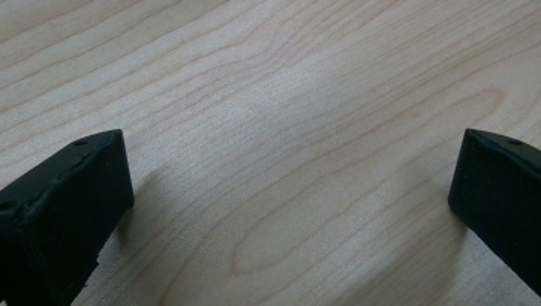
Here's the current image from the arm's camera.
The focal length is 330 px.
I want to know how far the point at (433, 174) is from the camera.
99 millimetres
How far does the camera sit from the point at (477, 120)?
107 millimetres
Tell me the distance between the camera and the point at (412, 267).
89 millimetres
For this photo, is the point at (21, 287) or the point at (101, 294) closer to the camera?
the point at (21, 287)
